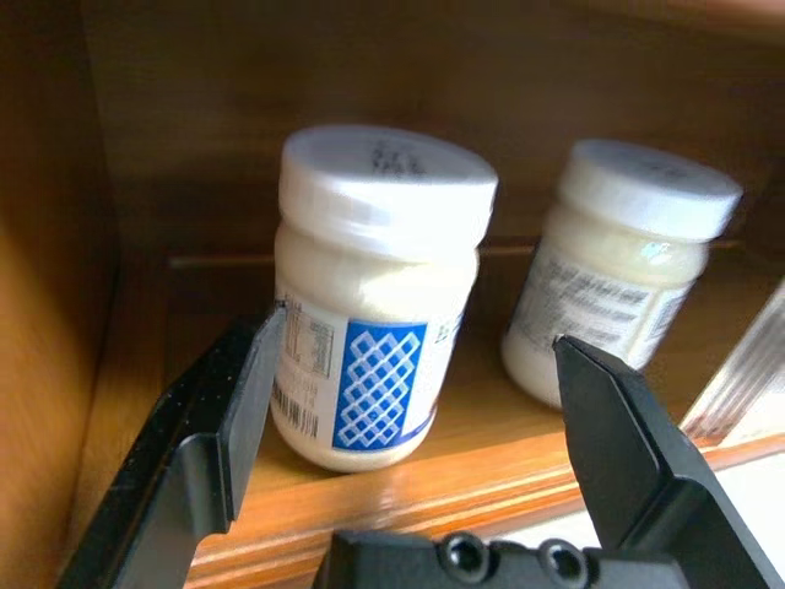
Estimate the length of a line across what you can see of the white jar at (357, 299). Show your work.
Actual size ≈ 5.5 cm
Opposite edges: (275, 290), (462, 311)
Size in the image = √((462 - 275)² + (311 - 290)²) = 188 px
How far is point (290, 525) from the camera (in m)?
0.15
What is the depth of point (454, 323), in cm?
14.6
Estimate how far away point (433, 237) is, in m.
0.12
